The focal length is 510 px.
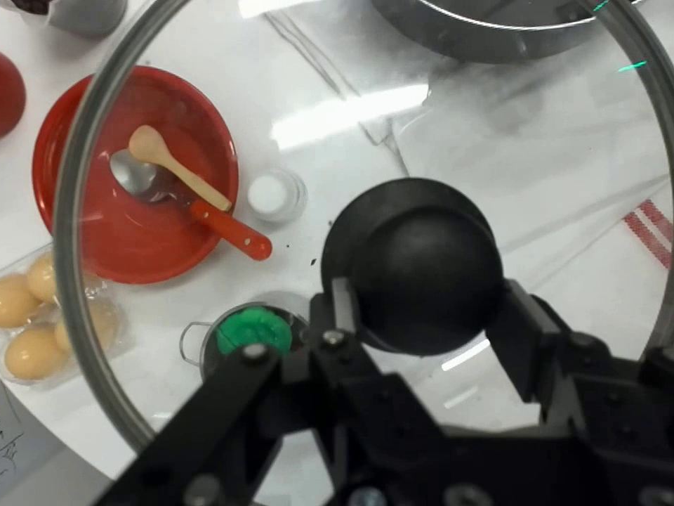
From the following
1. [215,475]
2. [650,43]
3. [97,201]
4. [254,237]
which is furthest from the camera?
[97,201]

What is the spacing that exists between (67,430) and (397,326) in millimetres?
446

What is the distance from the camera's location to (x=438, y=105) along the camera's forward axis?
1.376 ft

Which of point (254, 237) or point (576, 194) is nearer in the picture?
point (254, 237)

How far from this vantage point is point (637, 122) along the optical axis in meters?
0.404

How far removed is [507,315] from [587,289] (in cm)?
30.1

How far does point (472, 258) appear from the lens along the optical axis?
0.155 meters

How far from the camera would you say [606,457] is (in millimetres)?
82

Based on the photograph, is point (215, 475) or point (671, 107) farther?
point (671, 107)

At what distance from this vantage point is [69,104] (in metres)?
0.409

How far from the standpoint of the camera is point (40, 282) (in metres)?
0.408

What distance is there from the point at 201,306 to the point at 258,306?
3.66 inches

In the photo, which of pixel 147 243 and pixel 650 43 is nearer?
pixel 650 43

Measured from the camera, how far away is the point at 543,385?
0.449ft

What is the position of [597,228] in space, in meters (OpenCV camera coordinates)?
(0.207, -0.019, 0.413)

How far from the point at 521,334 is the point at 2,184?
48.9 cm

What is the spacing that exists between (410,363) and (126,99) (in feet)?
1.078

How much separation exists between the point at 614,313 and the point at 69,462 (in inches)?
42.25

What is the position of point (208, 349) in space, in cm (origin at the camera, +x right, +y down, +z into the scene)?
(-9.7, 7.3, 38.7)

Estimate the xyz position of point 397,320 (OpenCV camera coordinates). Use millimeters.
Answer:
(18, 20, 155)

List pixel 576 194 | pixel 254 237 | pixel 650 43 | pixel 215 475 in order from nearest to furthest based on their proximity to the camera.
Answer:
pixel 215 475
pixel 650 43
pixel 254 237
pixel 576 194

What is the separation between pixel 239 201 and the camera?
1.462ft

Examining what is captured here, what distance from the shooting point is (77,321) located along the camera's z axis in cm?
19.9
